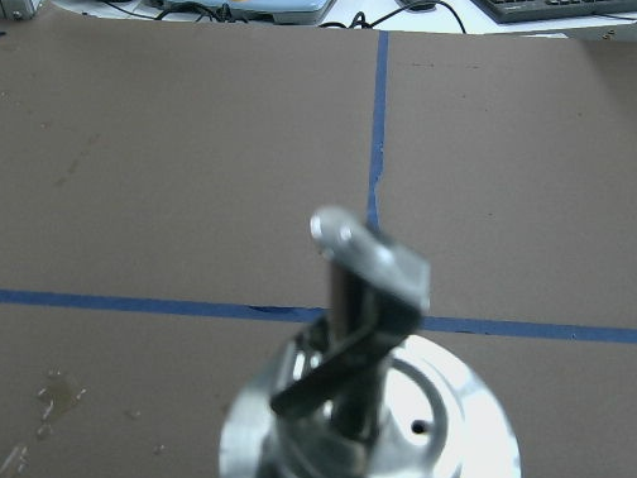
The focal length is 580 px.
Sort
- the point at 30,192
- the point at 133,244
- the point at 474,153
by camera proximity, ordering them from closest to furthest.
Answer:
1. the point at 133,244
2. the point at 30,192
3. the point at 474,153

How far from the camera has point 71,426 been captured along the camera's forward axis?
0.936 ft

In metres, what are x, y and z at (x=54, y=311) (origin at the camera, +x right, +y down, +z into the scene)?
(-0.150, 0.041, 0.339)

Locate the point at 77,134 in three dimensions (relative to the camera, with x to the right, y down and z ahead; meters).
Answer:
(-0.194, -0.084, 0.475)

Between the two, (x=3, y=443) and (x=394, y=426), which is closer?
(x=394, y=426)

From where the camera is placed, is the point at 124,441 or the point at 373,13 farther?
the point at 373,13

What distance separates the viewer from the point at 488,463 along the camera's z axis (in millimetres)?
103

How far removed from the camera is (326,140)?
0.469m

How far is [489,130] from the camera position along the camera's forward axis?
480 mm

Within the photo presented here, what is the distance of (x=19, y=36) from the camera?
23.95 inches

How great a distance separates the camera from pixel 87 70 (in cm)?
55.6

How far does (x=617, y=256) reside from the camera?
371 millimetres

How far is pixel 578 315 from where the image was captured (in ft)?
1.098

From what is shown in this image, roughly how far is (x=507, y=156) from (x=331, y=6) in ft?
1.933

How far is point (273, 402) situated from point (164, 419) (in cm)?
21.0

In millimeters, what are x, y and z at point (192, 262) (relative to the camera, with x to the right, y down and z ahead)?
(-79, 15, 368)

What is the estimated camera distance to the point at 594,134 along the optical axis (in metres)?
0.477

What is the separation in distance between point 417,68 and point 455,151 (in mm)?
142

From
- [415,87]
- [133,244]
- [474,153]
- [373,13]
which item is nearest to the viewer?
[133,244]

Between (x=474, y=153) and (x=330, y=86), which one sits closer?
(x=474, y=153)

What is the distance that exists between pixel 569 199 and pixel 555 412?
0.181 m

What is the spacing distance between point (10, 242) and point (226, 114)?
20.0 centimetres

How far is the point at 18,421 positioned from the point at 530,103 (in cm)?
45.4
